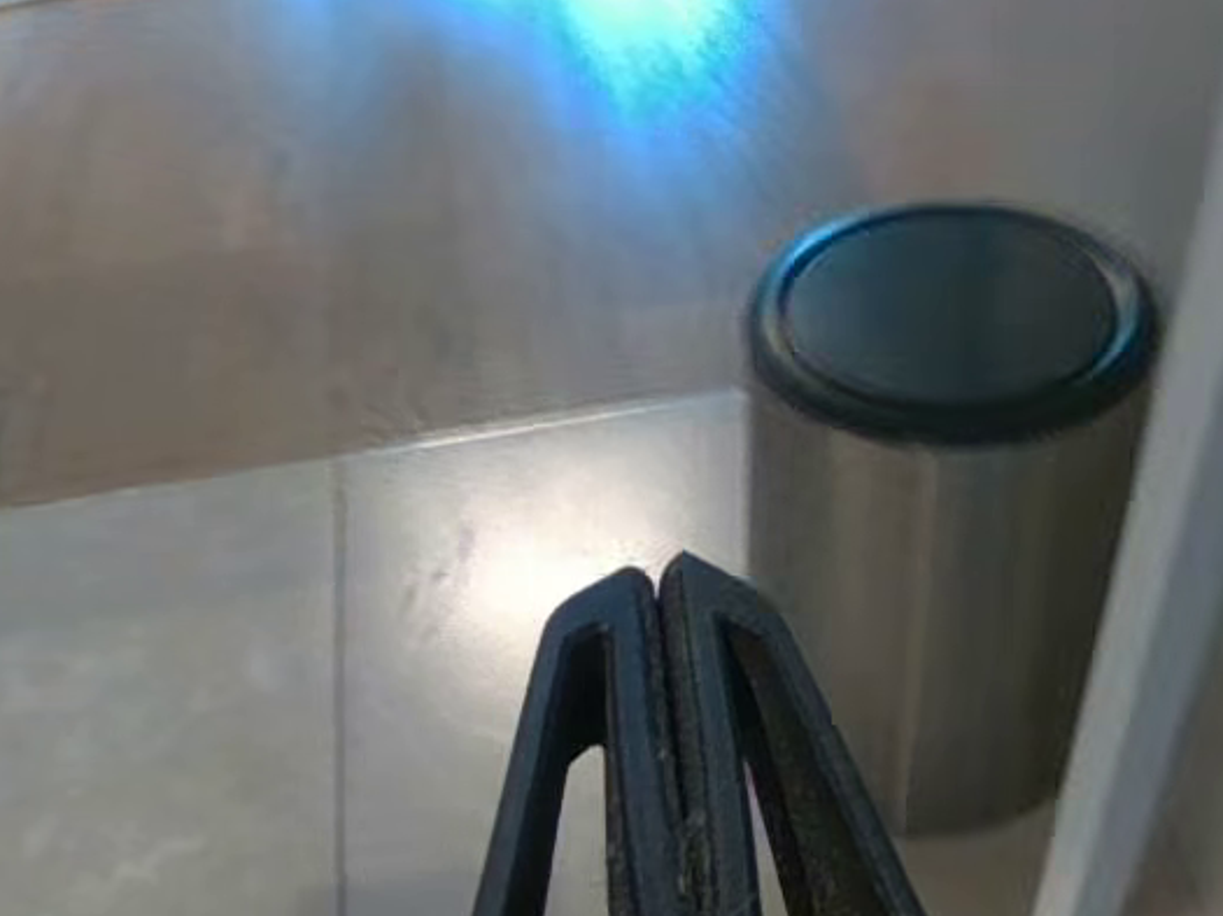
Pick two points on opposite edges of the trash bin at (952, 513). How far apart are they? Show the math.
Real size ≈ 34.6 cm
Edge pixels: (952, 206), (952, 828)
Apparent size = 828 − 206 = 622 px
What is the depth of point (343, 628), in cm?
105.4
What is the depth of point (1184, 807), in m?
0.83
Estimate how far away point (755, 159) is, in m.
1.38
